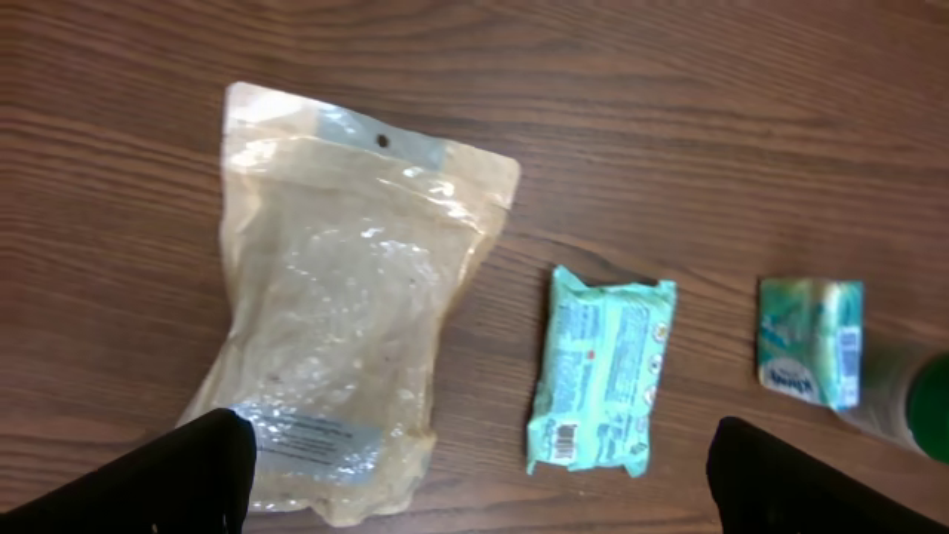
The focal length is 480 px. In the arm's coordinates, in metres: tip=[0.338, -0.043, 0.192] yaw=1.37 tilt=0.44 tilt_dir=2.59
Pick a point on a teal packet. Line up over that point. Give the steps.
Teal packet: pixel (611, 319)
Spot straight below the gripper: (424, 316)
Offset right in the picture: about 0.109 m
Offset up in the picture: about -0.004 m
Picture right, in the arm's axes = (cos(yaw), sin(yaw)) = (cos(1.37), sin(1.37)) = (0.199, 0.980)
Picture up, in the arm's axes = (-sin(yaw), cos(yaw)) = (-0.980, 0.199)
Move = offset right * picture right + offset up * picture up = 0.109 * (0.199, 0.980) + (-0.004) * (-0.980, 0.199) = (0.026, 0.106) m
Goal = tip + move = (0.338, -0.043) + (0.026, 0.106) = (0.364, 0.063) m
Length of the move = sqrt(0.026^2 + 0.106^2) = 0.109 m
Lined up to begin with (within 0.02 m)? 0.109 >= 0.02, so no
